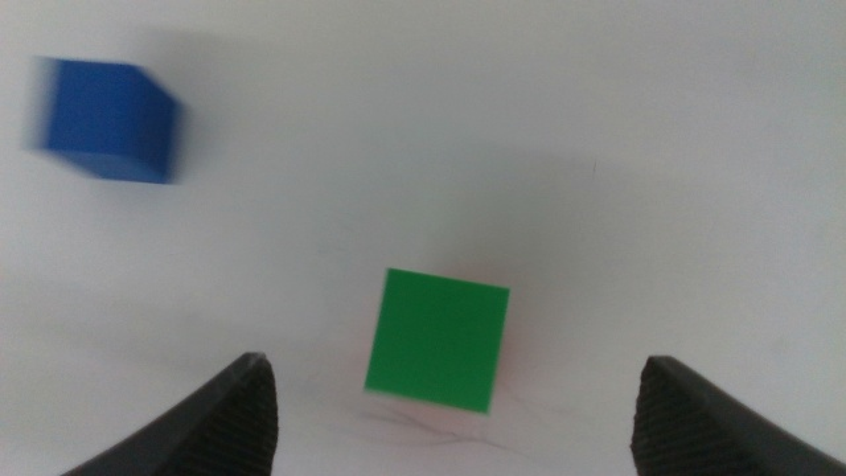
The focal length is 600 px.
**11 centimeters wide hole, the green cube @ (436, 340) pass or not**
Yes.

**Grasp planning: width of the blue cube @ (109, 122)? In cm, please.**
7.4 centimeters.

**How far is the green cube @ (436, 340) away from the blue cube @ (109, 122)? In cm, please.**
21.4 centimeters.

